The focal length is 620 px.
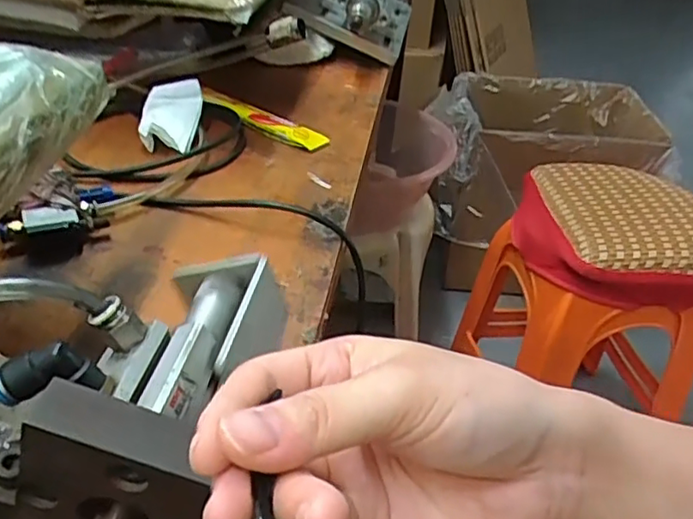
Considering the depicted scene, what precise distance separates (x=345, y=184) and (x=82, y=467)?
379 mm

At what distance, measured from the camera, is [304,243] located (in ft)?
1.553

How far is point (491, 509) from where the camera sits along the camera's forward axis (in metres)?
0.193

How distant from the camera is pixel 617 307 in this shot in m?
0.901

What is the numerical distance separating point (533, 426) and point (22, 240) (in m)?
0.385

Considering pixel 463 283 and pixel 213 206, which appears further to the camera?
pixel 463 283

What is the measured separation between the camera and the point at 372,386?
180 millimetres

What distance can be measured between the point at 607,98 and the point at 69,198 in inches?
59.41

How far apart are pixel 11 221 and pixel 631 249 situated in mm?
775

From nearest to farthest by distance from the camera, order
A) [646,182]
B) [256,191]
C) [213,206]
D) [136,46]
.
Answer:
[213,206] < [256,191] < [136,46] < [646,182]

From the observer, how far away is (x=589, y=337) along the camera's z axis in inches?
38.19

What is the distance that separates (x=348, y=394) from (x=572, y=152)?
4.127 ft

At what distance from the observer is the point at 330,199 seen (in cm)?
52.9

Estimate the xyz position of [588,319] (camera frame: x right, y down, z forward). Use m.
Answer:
(0.367, 0.090, 0.937)

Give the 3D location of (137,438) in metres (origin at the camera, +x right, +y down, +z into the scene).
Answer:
(-0.068, 0.058, 0.201)

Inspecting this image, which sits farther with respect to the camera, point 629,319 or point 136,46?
point 629,319

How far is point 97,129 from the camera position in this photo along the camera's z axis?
0.615 m

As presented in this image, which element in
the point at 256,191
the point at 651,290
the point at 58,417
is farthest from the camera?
the point at 651,290

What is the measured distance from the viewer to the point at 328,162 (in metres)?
0.575

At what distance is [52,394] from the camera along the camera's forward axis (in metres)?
0.203

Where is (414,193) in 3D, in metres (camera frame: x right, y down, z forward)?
(0.112, -0.108, 1.017)

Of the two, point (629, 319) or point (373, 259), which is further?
point (373, 259)

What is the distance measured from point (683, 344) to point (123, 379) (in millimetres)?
959
